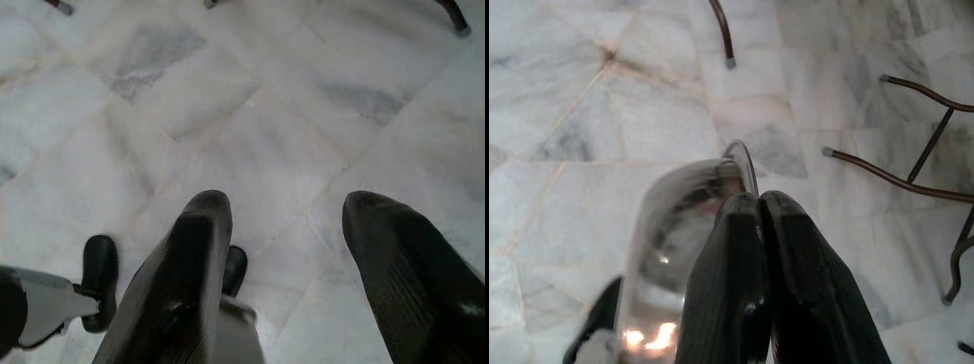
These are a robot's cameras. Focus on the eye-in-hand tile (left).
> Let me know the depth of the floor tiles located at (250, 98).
72.0cm.
